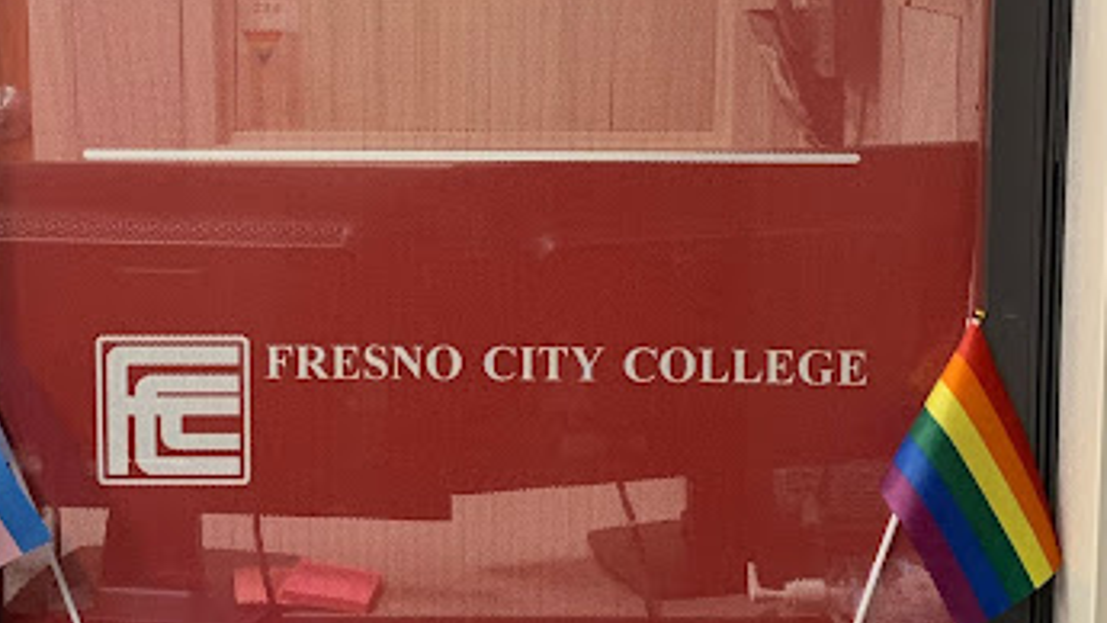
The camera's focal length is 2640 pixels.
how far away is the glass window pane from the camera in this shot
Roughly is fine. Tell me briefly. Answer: Roughly 1.3 m.
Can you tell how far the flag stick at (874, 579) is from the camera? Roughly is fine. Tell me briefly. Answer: Depth: 1.3 m.
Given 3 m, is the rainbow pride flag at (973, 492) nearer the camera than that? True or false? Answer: true
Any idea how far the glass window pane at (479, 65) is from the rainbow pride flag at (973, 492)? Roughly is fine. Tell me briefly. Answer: Best guess: 0.3 m.
